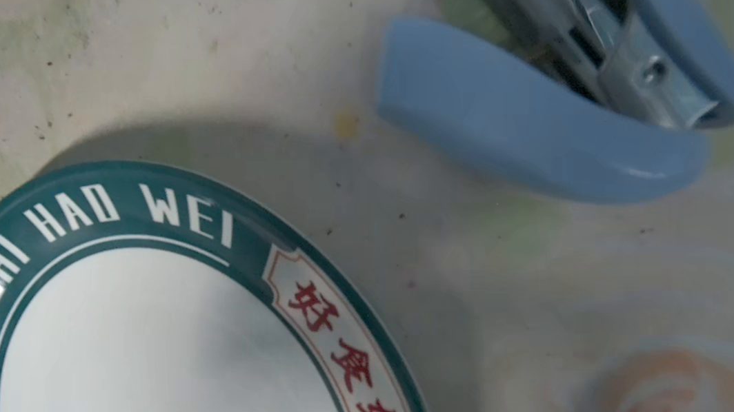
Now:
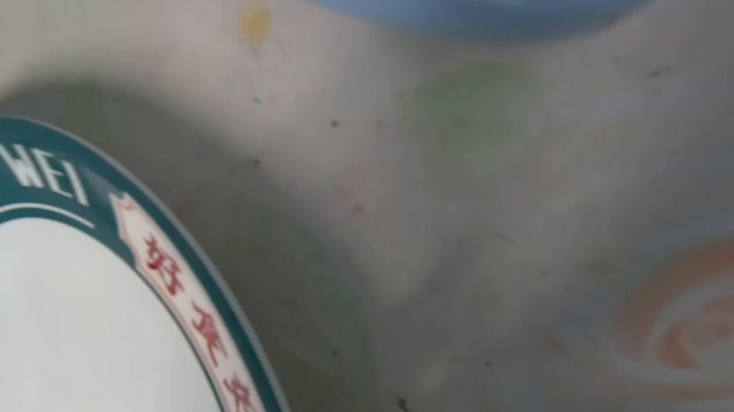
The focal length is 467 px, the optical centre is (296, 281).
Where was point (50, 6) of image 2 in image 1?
[150, 62]
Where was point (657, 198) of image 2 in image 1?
[634, 316]
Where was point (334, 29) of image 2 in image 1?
[413, 146]
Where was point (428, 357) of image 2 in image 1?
[454, 405]
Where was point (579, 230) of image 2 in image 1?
[579, 329]
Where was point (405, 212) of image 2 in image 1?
[450, 294]
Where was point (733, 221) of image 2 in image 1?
[681, 339]
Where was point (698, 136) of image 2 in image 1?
[665, 279]
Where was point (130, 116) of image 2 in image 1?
[216, 171]
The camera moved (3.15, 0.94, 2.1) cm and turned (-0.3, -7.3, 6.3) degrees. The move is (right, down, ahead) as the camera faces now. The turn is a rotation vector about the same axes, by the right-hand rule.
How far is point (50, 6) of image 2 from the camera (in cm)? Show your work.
Same point in image 1: (150, 62)
Lens distortion: small, but non-square pixels can throw off triangulation
Depth by eye ≈ 11.9 cm
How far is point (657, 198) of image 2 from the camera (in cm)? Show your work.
Same point in image 1: (634, 316)
Lens distortion: small
Corrected for the turn = (634, 316) rotated by (0.3, 7.3, -6.3) degrees = (736, 272)
Disparity in x = 736 - 657 = 79 px
Pixels from centre = 736 - 296 = 440 px
Depth = (focal length · move right - pixels from centre · move ahead) / disparity = (467 · 3.15 - 440 · 2.1) / 79 = (1471.05 - 924) / 79 = 547.05 / 79 = 6.9 cm
